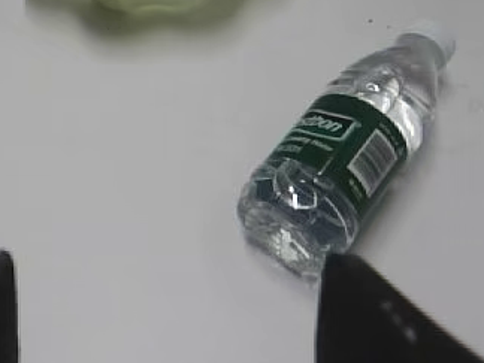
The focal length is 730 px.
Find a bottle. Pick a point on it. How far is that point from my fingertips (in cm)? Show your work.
Where the fingertips would meet: at (164, 324), depth ≈ 12.0 cm
Bottle: at (305, 203), depth ≈ 33.0 cm
Ahead = object depth − fingertip depth = 33.0 − 12.0 = 21.0 cm
Right of the fingertips ≈ 6.8 cm
Down from the fingertips ≈ 0.8 cm
Total distance = √(ahead² + right² + down²) = √(21.0² + 6.8² + 0.8²) = 22.1 cm
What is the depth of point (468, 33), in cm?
49.2
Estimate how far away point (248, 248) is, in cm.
39.3
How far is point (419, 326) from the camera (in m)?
0.093
